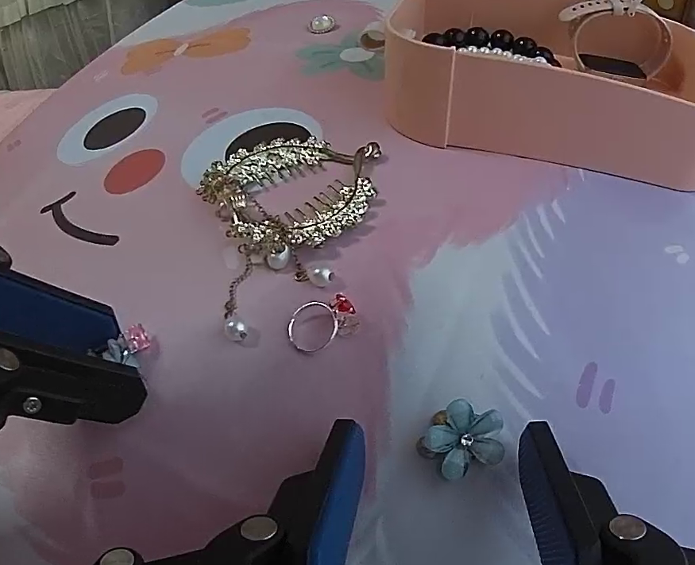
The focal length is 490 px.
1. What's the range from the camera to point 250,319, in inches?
It's about 6.4 in away.
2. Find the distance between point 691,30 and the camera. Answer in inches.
About 8.5 in.
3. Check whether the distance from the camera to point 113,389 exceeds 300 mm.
No
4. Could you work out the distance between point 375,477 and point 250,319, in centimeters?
Just about 6.7 cm.
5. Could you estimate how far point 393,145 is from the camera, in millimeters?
Approximately 215 mm.
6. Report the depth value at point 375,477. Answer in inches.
Roughly 4.9 in from the viewpoint.
